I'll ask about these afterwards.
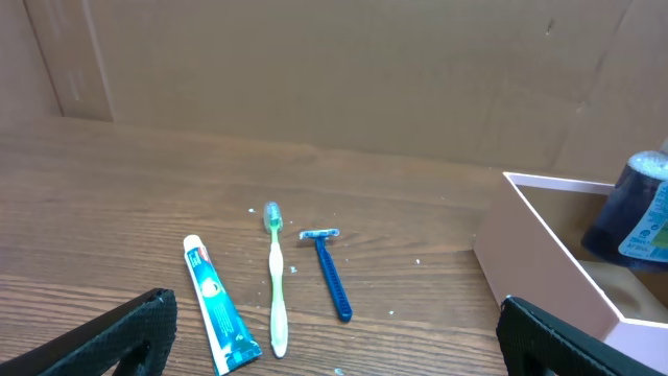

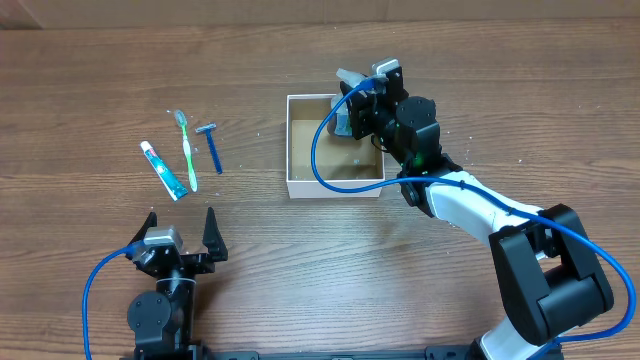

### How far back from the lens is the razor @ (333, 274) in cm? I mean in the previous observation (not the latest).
33.1

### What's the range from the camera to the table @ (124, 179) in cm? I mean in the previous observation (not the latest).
45.9

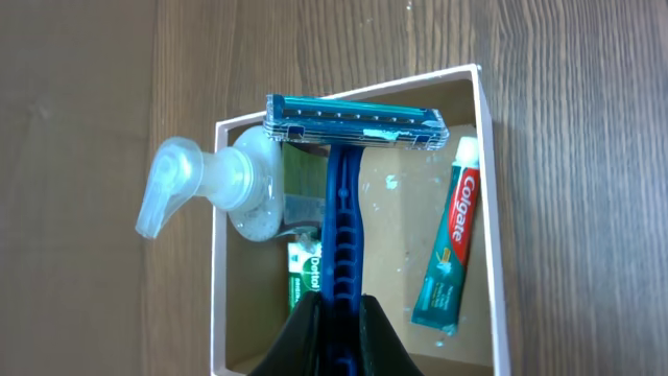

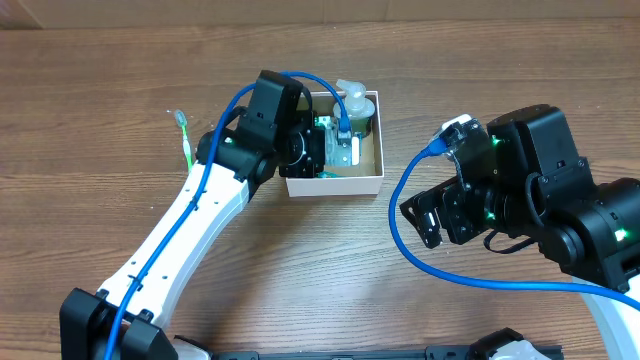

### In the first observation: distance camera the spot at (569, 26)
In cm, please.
50.5

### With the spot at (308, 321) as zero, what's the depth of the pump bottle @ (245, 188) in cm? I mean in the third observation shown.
13.9

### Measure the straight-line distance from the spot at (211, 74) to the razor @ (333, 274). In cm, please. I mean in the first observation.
42.0

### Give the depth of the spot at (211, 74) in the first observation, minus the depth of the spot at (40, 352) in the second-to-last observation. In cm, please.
21.5

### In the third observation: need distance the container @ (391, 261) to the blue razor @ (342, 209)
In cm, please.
20.8

